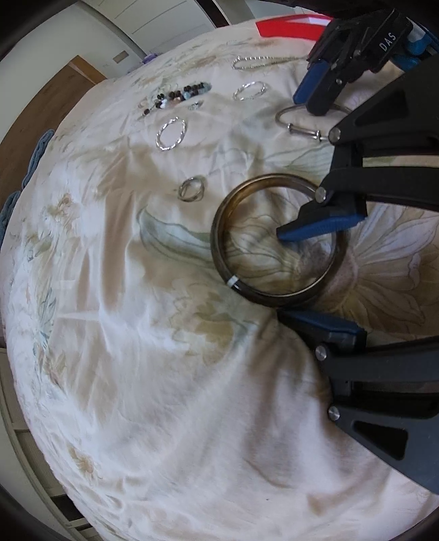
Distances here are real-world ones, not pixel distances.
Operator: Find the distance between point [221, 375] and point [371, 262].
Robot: 3.4 inches
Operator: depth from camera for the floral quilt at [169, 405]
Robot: 3.3 inches
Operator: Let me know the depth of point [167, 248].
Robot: 4.6 inches
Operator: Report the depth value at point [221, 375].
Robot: 2.8 inches
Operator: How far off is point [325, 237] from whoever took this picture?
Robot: 3.8 inches
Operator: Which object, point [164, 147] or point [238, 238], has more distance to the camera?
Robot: point [164, 147]
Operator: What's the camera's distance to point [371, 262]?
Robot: 3.3 inches
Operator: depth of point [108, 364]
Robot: 4.5 inches
